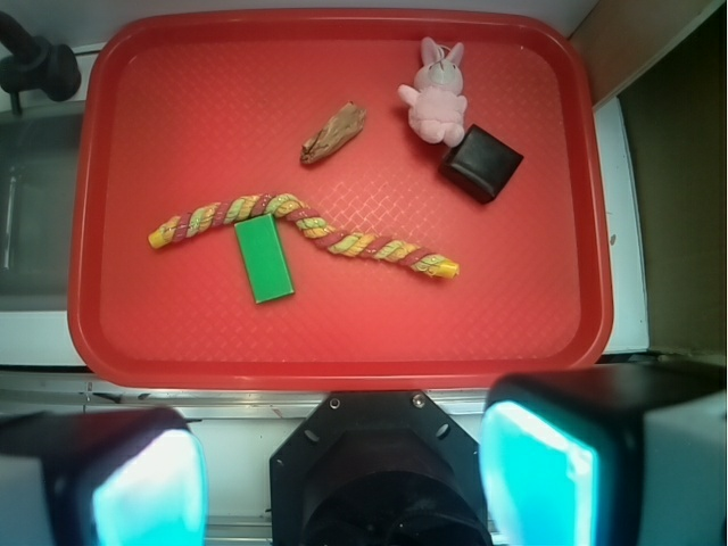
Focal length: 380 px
> Give the depth of the green block at (264, 259) relative to the camera. (in centimetres) No need to be exact.
27 centimetres
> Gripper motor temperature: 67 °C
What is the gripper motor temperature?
The gripper motor temperature is 67 °C.
> Report the point-to-point distance between the green block at (264, 259) and the spot at (489, 63). (in centimetres) No need to be exact.
25 centimetres
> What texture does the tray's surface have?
A fine crosshatched texture
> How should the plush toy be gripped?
Gently, around its soft body
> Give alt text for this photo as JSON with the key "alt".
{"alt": "Several small objects spread out on a tray, seen from above a robot gripper"}
